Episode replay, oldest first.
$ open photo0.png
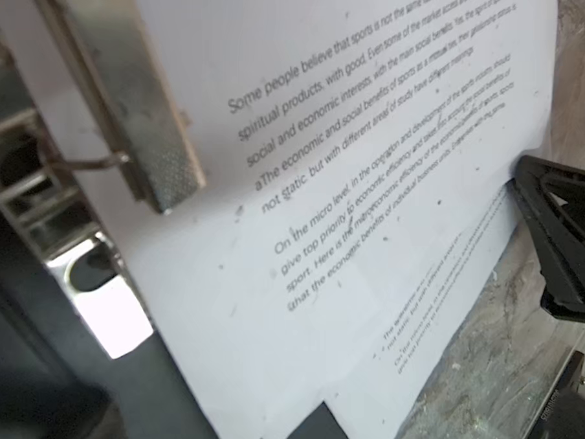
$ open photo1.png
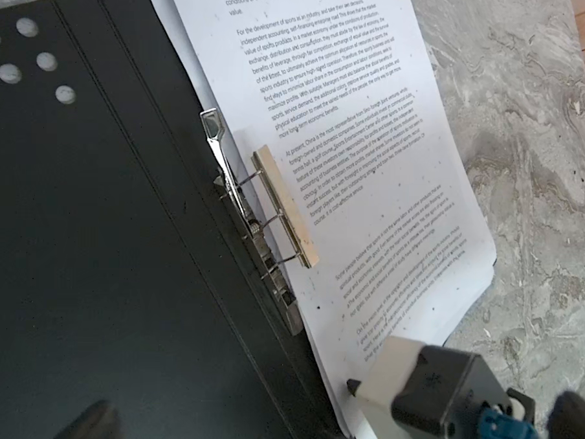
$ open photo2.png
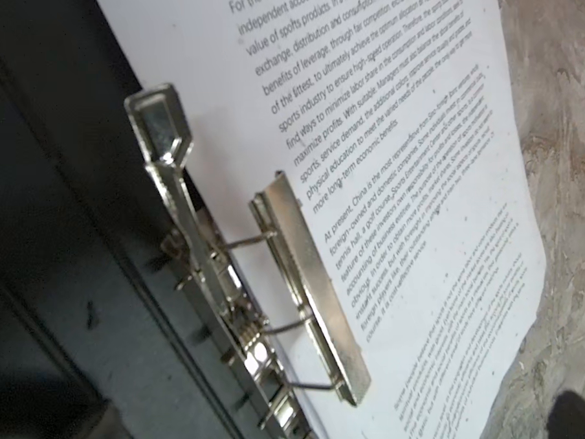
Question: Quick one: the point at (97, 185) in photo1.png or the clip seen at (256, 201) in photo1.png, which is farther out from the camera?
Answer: The clip seen at (256, 201) in photo1.png

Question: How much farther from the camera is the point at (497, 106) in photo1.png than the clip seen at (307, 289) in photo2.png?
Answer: 329 millimeters

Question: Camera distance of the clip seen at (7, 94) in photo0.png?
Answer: Approx. 73 millimeters

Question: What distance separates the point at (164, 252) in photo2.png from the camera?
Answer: Approx. 111 millimeters

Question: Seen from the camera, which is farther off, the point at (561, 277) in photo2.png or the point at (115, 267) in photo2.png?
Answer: The point at (561, 277) in photo2.png

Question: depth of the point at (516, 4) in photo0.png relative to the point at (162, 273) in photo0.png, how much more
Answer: Approx. 79 millimeters

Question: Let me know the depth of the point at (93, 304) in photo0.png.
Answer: Approx. 93 millimeters

